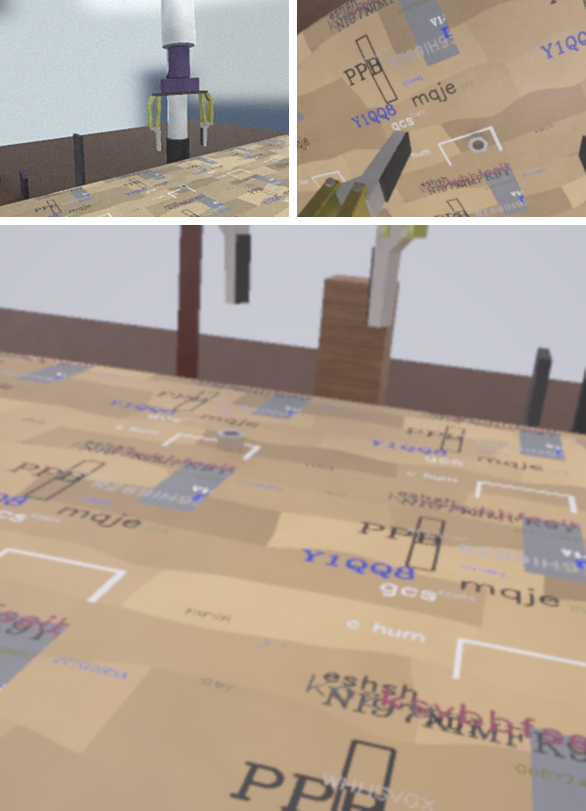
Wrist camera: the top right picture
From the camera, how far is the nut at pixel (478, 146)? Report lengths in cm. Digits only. 24
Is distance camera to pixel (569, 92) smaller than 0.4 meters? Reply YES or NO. YES
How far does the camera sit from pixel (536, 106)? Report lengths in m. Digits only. 0.21
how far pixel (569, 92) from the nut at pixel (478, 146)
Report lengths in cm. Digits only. 9
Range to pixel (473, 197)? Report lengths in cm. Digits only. 27
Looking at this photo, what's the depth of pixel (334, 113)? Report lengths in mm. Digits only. 255
